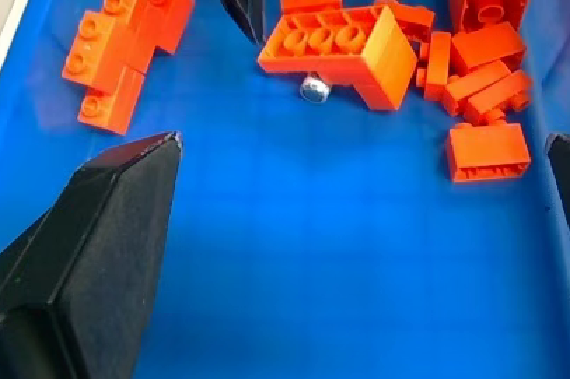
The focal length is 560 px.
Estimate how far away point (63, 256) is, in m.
0.063
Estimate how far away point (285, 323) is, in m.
0.213
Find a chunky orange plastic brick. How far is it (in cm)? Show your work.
Pixel: (496, 42)
Endpoints: (451, 52), (523, 44)
Size in pixels = sqrt((523 - 451)**2 + (52 - 44)**2) = 72 px
Physical size ~ 3.1 cm
Distance from the camera = focal length * physical size / size in pixels = 560 * 3.1 / 72 = 24.1 cm
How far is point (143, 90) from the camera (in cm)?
26.9
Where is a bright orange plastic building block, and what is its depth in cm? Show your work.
Pixel: (481, 154)
Endpoints: (447, 153), (528, 153)
Size in pixels = 528 - 447 = 81 px
Physical size ~ 3.1 cm
Distance from the camera = focal length * physical size / size in pixels = 560 * 3.1 / 81 = 21.4 cm
